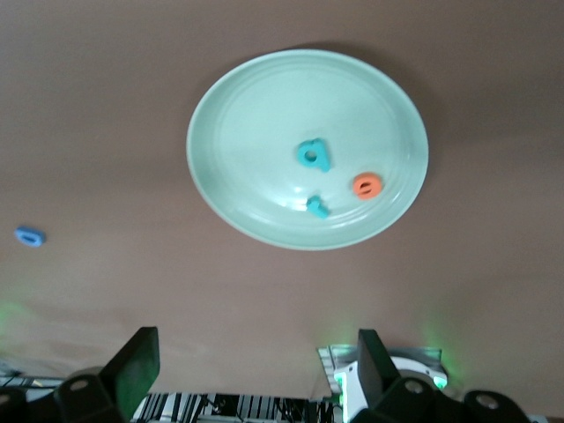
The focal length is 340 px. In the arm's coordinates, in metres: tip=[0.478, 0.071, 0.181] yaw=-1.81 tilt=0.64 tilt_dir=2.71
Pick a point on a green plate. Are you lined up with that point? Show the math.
Green plate: pixel (283, 100)
Going straight down, the gripper lands at: (297, 143)
Offset right in the image: about -0.011 m
Offset up in the image: about 0.038 m
Image right, in the arm's axes = (cos(yaw), sin(yaw)) = (cos(-1.81), sin(-1.81)) = (-0.237, -0.972)
Image up, in the arm's axes = (-sin(yaw), cos(yaw)) = (0.972, -0.237)
Move = offset right * image right + offset up * image up = -0.011 * (-0.237, -0.972) + 0.038 * (0.972, -0.237) = (0.040, 0.002) m
Goal = tip + move = (0.478, 0.071) + (0.040, 0.002) = (0.518, 0.073) m
Distance to move = sqrt(0.040^2 + 0.002^2) = 0.040 m
Lined up (within 0.02 m)? 0.040 >= 0.02, so no
